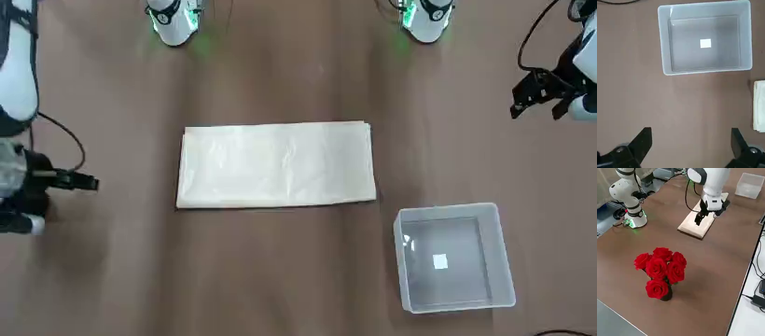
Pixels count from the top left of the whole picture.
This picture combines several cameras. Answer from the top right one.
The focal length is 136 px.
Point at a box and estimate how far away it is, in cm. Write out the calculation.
Pixel: (665, 67)
Edges: (660, 40), (751, 34)
Size in the image = √((751 − 660)² + (40 − 34)²) = 91 px
Physical size ≈ 32.6 cm
Distance = focal length × physical size ÷ size in the image = 136 × 32.6 ÷ 91 = 48.7 cm
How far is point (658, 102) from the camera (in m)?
0.601
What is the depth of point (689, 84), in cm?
59.3
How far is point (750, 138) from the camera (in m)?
0.618
